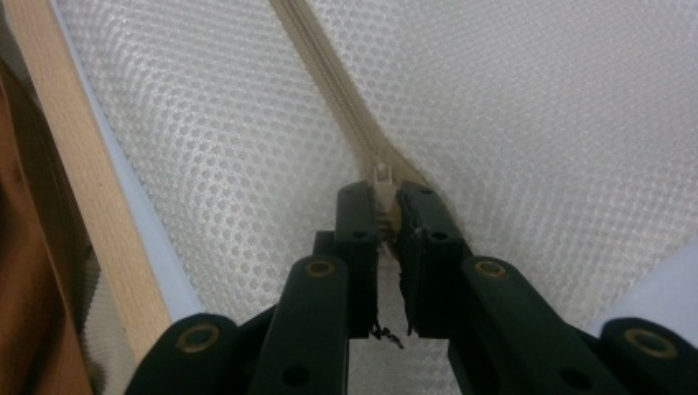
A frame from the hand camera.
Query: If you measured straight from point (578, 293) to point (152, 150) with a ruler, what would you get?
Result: About 140 mm.
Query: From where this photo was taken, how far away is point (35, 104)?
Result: About 203 mm.
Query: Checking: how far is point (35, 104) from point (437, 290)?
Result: About 247 mm.
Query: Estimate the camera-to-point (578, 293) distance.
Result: About 108 mm.
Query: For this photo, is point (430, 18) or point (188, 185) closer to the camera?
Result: Point (188, 185).
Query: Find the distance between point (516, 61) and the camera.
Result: About 141 mm.
